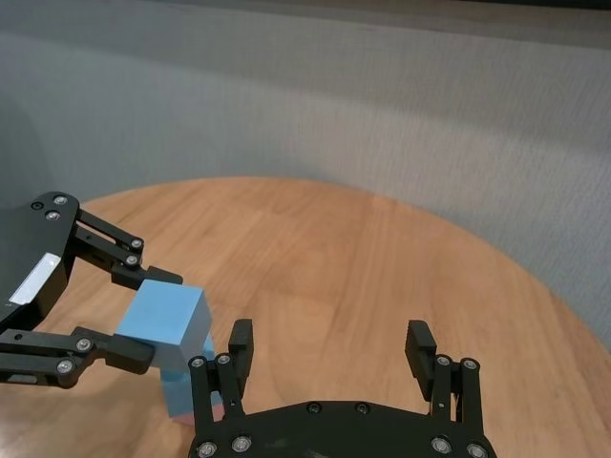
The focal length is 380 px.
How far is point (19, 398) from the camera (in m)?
0.245
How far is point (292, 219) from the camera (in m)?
0.457
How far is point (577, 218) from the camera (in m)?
0.410
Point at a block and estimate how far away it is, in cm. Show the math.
Pixel: (166, 317)
Opposite edges: (131, 302), (204, 342)
Span in pixels = √((204 − 131)² + (342 − 302)²) = 83 px
True span ≈ 3.8 cm
Depth = focal length × true span / span in pixels = 380 × 3.8 / 83 = 17.4 cm
